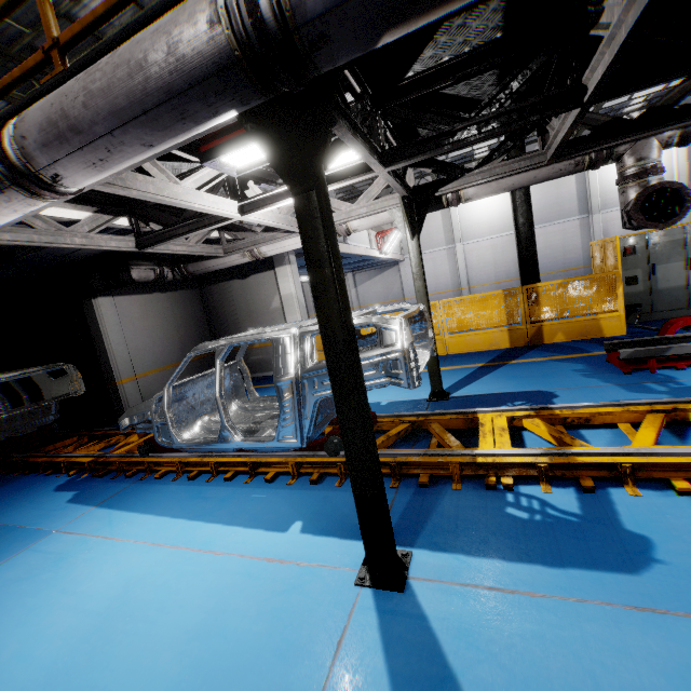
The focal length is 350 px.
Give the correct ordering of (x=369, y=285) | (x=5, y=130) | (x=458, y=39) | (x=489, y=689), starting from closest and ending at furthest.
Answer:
(x=489, y=689) < (x=5, y=130) < (x=458, y=39) < (x=369, y=285)

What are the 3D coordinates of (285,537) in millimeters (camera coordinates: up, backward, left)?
(-1803, -3250, 564)

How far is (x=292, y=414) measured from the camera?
391 centimetres

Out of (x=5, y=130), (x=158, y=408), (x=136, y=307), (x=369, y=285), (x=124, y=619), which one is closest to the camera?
(x=5, y=130)

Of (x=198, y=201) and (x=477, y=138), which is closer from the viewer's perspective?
(x=477, y=138)

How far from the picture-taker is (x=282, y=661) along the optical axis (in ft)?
6.93

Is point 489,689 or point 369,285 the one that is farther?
point 369,285

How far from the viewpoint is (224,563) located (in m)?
3.06

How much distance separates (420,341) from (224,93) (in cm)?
387

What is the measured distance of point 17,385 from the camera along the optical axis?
8.79 m

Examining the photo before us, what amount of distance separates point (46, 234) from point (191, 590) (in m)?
4.43

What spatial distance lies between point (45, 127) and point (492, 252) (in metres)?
24.6

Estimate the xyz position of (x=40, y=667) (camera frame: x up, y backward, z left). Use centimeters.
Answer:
(-223, -239, 211)

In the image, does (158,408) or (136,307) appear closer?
(158,408)

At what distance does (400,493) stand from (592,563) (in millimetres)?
1652

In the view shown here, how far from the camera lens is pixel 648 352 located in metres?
5.44

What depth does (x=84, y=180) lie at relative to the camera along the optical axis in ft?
7.91

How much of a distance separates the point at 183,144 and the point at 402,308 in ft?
10.3

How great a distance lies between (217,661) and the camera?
86.3 inches

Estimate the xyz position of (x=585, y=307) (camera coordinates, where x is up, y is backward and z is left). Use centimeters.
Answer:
(91, -816, -568)

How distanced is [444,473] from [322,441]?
1517 millimetres

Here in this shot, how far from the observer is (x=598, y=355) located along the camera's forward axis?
6816 millimetres

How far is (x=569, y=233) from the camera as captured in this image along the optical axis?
2148 cm
